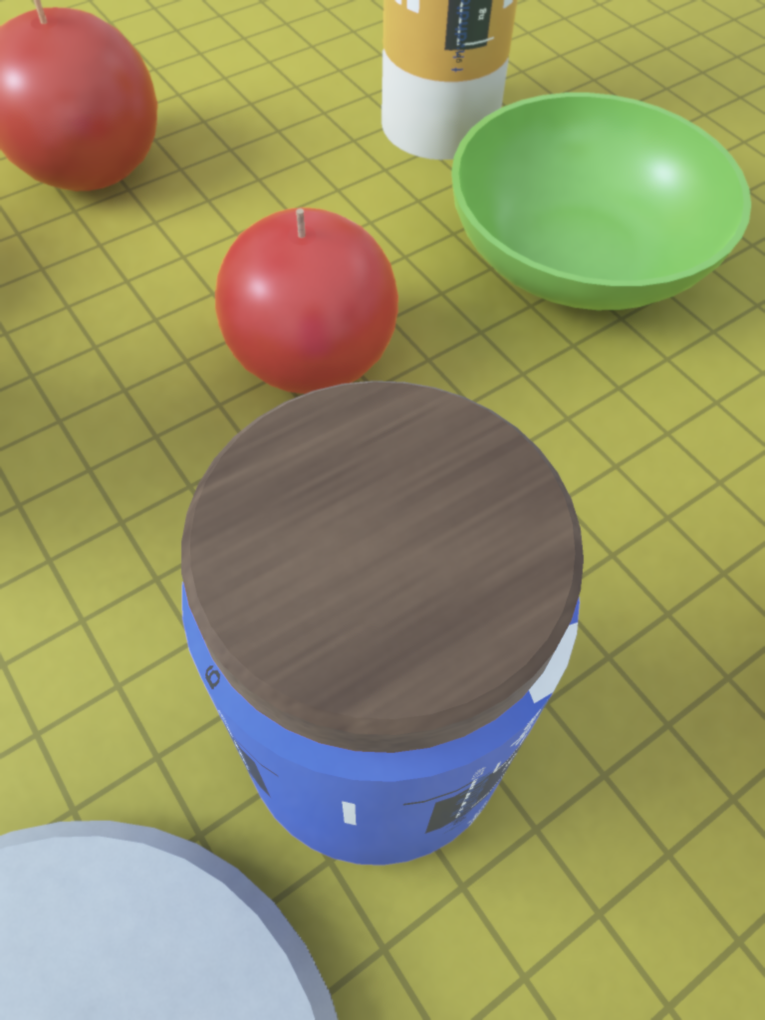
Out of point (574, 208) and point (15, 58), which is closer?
point (15, 58)

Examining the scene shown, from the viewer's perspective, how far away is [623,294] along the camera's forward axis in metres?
0.315

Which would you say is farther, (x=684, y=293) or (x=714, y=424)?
(x=684, y=293)

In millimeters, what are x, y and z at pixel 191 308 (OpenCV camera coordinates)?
(-82, -87, 352)

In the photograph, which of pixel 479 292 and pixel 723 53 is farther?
pixel 723 53

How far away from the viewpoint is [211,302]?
1.162ft

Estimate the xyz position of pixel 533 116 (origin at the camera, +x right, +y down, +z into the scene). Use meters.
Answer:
(0.069, -0.180, 0.374)

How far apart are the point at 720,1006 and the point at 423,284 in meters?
0.283

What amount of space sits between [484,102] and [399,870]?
0.336m

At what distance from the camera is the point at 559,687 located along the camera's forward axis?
26.7 centimetres

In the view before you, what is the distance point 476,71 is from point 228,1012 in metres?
0.374

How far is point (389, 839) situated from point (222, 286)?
195 mm

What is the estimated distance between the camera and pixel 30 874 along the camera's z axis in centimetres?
21.9

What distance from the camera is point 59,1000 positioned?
20.4cm

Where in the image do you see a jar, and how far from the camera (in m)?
[380, 610], 0.142 m

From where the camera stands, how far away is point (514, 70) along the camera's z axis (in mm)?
449

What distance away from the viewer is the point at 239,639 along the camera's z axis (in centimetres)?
13.8

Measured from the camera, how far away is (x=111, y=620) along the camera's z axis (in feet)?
0.909
